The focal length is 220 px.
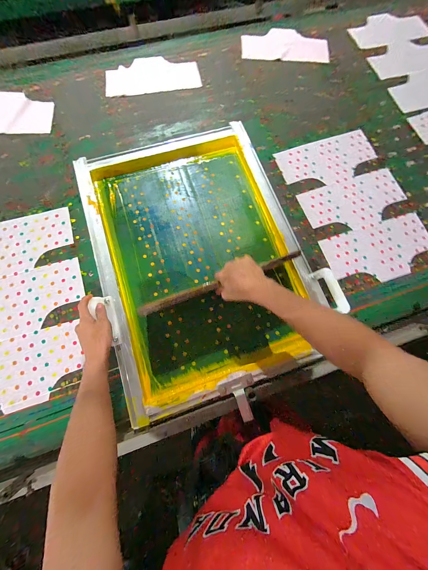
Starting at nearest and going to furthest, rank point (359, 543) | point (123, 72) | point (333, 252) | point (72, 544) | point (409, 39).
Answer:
1. point (359, 543)
2. point (72, 544)
3. point (333, 252)
4. point (123, 72)
5. point (409, 39)

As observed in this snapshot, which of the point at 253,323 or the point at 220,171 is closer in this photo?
the point at 253,323

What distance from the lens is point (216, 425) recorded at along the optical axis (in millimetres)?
514

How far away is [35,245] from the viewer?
0.60 metres

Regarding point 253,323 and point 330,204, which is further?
point 330,204

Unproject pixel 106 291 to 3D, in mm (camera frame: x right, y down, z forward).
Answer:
(-272, 18, 551)

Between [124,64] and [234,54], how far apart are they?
40.2 cm

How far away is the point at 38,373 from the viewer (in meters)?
0.51

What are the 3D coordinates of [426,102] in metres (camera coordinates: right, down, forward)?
(0.874, -0.749, 0.897)

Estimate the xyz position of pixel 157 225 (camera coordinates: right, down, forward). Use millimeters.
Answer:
(-164, -171, 633)

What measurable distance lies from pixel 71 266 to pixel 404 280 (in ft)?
3.02

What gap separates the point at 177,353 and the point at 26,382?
35.0cm

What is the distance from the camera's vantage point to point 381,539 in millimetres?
160

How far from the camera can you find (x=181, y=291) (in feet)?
1.92

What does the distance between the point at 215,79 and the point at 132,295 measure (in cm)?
82.9

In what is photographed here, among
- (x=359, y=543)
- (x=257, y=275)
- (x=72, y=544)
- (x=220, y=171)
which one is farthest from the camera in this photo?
(x=220, y=171)

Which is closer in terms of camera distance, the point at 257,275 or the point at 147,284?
the point at 257,275

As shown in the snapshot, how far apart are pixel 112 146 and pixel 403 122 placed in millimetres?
989

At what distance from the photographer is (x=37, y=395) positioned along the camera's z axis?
499mm

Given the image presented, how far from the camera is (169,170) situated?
68.6 centimetres

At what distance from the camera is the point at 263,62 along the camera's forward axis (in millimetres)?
807

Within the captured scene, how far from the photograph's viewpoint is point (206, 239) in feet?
2.05

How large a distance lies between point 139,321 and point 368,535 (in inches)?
19.75
